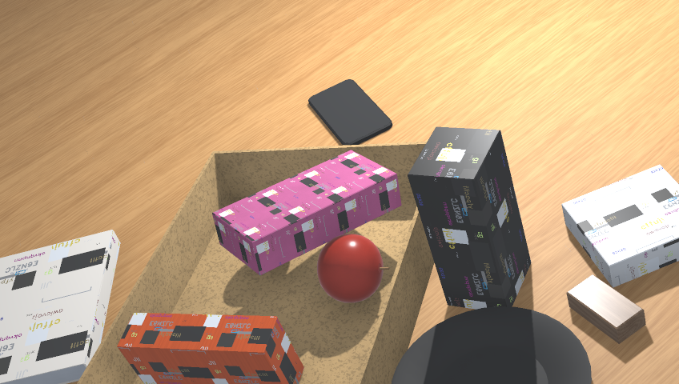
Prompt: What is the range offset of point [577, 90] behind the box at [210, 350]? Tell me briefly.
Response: Just about 303 millimetres.

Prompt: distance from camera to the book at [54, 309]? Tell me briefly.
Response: Depth: 1213 millimetres.

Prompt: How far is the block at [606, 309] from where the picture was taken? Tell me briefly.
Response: Somewhere near 977 millimetres.

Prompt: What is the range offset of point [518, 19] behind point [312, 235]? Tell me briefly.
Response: About 387 millimetres.

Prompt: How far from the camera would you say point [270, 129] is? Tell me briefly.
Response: Maybe 1427 millimetres.

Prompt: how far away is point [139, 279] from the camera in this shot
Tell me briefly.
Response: 1127 millimetres from the camera.

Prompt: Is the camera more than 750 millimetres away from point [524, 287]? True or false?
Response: true

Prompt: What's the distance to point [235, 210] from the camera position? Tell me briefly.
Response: Close to 1099 millimetres.

